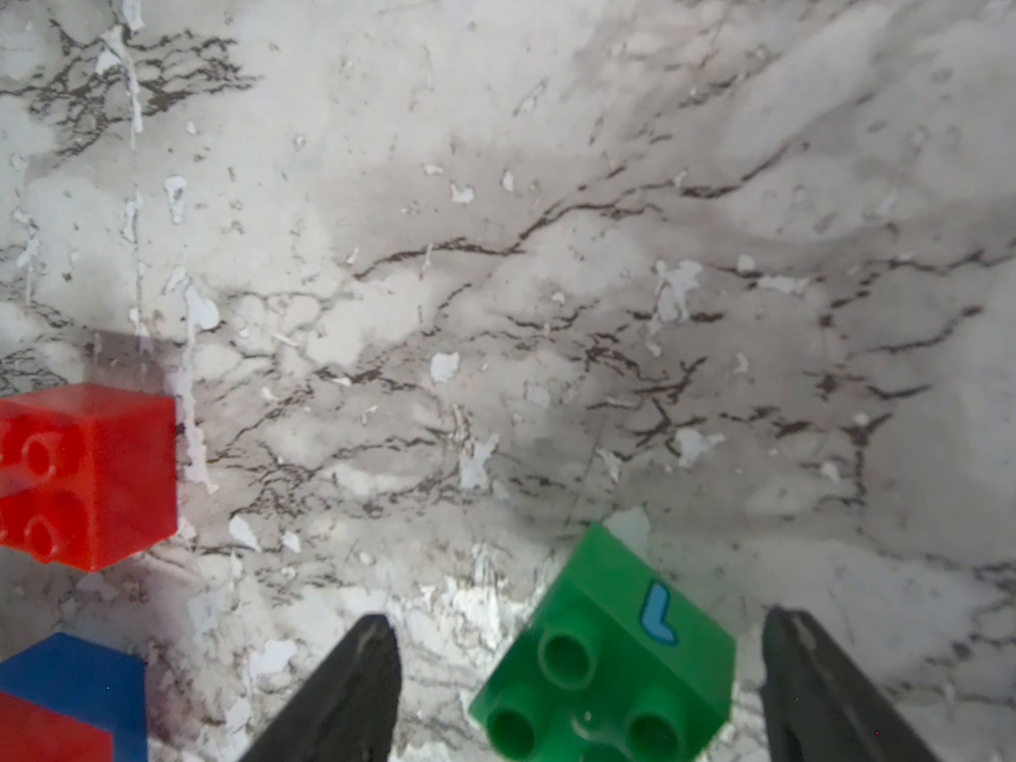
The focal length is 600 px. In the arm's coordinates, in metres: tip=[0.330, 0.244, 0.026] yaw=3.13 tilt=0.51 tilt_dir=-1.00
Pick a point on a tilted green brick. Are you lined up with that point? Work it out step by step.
Tilted green brick: pixel (605, 698)
Spot straight below the gripper: (571, 654)
Offset right in the picture ≈ 0.007 m
Offset up in the picture ≈ -0.001 m
Picture right, in the arm's axes = (cos(yaw), sin(yaw)) = (cos(3.13), sin(3.13)) = (-1.000, 0.012)
Picture up, in the arm's axes = (-sin(yaw), cos(yaw)) = (-0.012, -1.000)
Move = offset right × picture right + offset up × picture up = 0.007 × (-1.000, 0.012) + (-0.001) × (-0.012, -1.000) = (-0.007, 0.001) m
Goal = tip + move = (0.330, 0.244) + (-0.007, 0.001) = (0.323, 0.245) m
Distance to move = √((-0.007)² + 0.001²) = 0.007 m
Lined up (within 0.02 m)? 0.007 < 0.02, so yes
